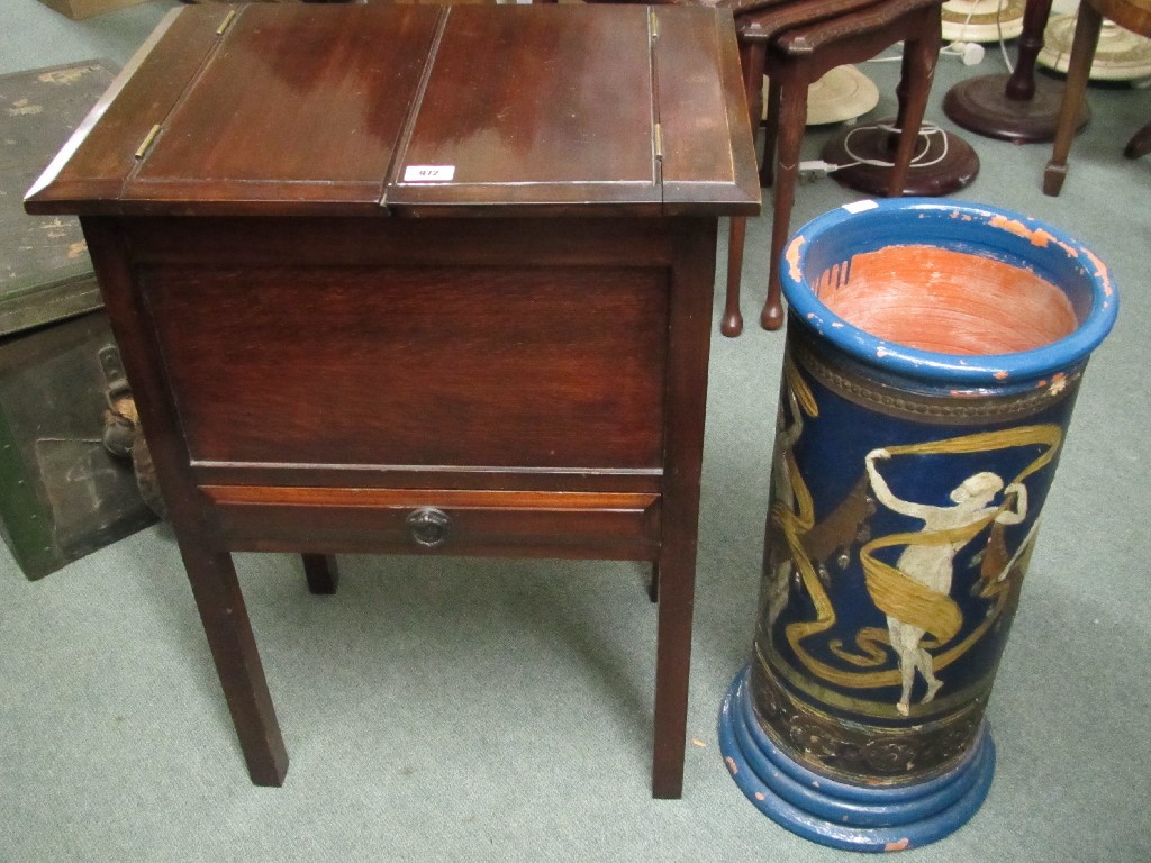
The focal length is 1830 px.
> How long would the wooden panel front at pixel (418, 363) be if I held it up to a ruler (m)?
Approximately 0.38 metres
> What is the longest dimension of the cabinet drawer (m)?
Approximately 0.36 metres
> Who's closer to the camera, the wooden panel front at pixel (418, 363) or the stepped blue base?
The wooden panel front
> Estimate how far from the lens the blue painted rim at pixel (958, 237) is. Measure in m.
Approximately 1.56 metres
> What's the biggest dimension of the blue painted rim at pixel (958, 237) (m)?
Approximately 0.28 metres
